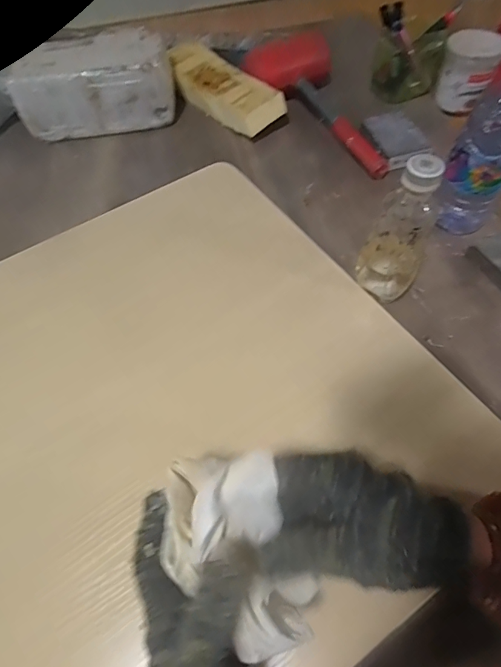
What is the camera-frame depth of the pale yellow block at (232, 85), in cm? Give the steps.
Edge pixels: (167, 51), (279, 119)
Actual size parallel to the image plane ≈ 21.1 cm
Apparent size = √((279 − 167)² + (119 − 51)²) = 131 px
Focal length ≈ 410 px
Depth = focal length × actual size / apparent size = 410 × 21.1 / 131 = 66.0 cm
